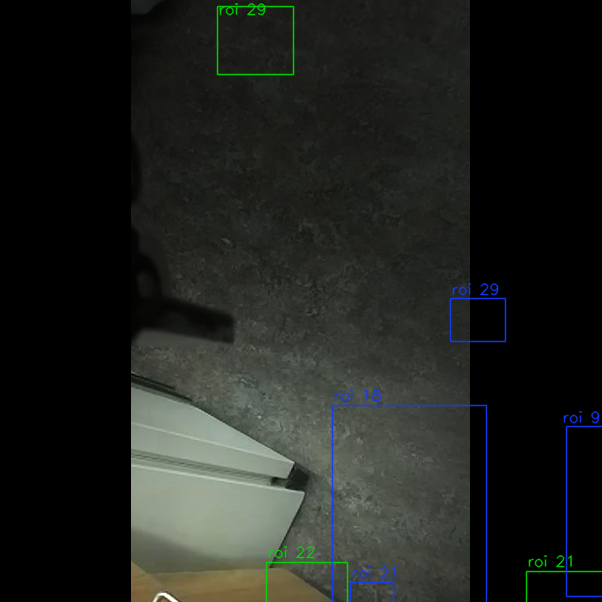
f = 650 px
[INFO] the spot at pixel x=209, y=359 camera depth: 159 cm
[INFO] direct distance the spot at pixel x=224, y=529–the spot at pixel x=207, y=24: 150 cm
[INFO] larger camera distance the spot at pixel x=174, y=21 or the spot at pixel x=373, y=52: the spot at pixel x=174, y=21
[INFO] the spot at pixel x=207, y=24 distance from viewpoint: 201 cm
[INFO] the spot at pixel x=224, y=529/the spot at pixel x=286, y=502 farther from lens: the spot at pixel x=286, y=502
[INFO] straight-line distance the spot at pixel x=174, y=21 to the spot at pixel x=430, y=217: 109 cm
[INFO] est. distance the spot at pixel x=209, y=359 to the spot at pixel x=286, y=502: 45 cm
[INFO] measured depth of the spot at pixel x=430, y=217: 148 cm
